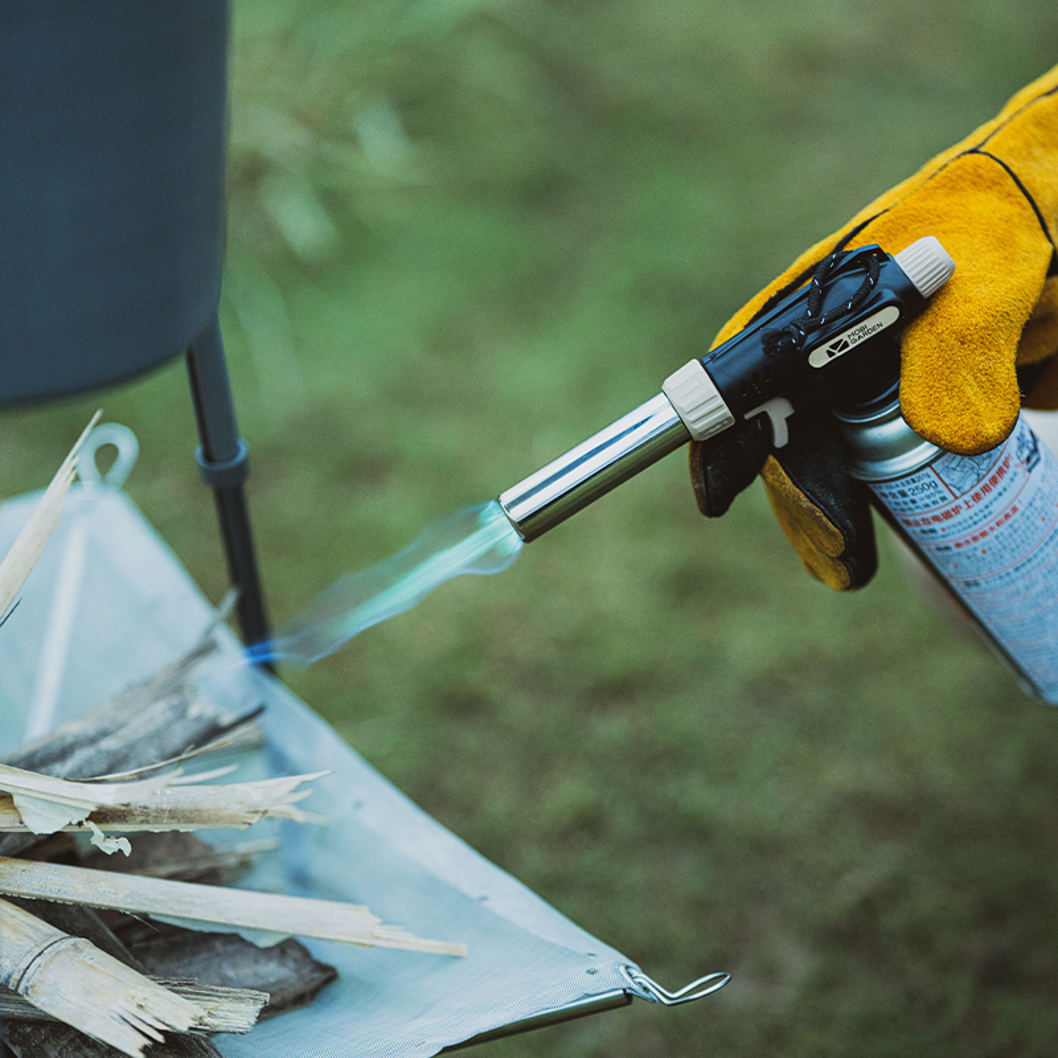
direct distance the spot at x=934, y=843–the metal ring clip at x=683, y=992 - 47.1cm
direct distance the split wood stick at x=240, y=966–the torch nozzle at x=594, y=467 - 23.3cm
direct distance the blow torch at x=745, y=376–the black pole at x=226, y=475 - 25.4cm
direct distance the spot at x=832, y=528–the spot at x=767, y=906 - 43.6cm
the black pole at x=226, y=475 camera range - 67.9cm
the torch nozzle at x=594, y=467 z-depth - 53.1cm
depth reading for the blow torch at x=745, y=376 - 53.4cm
